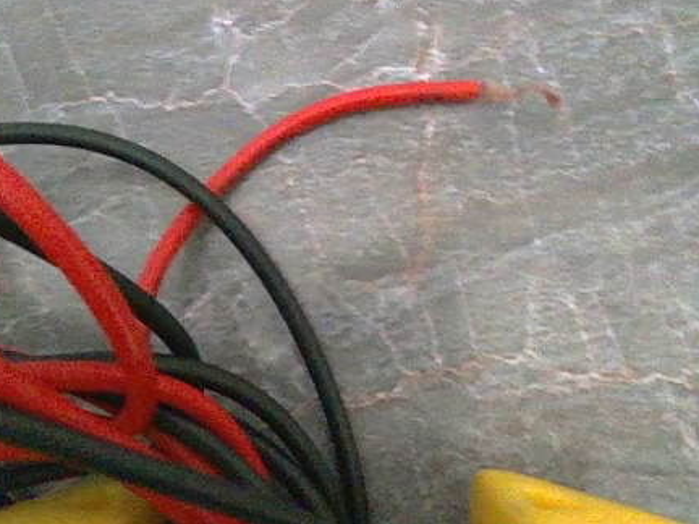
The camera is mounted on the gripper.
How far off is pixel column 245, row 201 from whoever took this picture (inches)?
4.0 in
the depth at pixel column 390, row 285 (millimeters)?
99 mm
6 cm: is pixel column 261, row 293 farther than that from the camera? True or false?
True
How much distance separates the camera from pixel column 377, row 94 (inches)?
4.0 in
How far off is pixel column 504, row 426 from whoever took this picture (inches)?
3.8 in
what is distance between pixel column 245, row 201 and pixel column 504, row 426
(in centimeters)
5.3 cm
